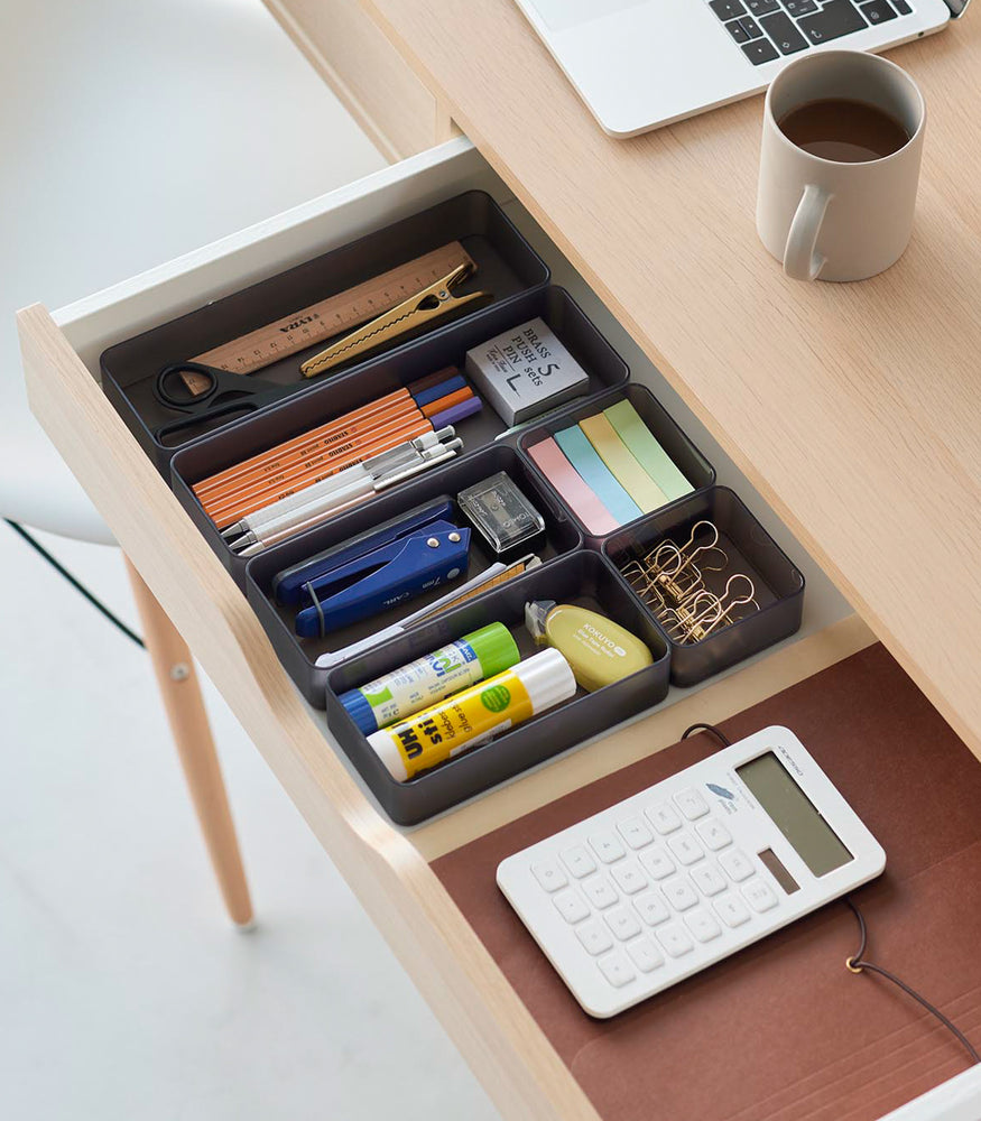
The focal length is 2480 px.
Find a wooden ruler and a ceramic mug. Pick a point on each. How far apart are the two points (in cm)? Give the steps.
Wooden ruler: at (329, 317), depth ≈ 140.5 cm
Ceramic mug: at (831, 190), depth ≈ 118.5 cm
Difference in the image plane ≈ 25.7 cm
Depth difference = 140.5 - 118.5 = 22.0 cm
Distance = √(difference in the image plane² + depth difference²) = √(25.7² + 22.0²) = 33.8 cm
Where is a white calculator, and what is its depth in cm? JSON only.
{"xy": [688, 871], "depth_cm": 121.2}
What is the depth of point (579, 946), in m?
1.190
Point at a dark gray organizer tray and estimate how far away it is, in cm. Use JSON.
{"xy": [389, 381], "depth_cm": 137.9}
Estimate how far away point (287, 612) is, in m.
1.310
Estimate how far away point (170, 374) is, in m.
1.383
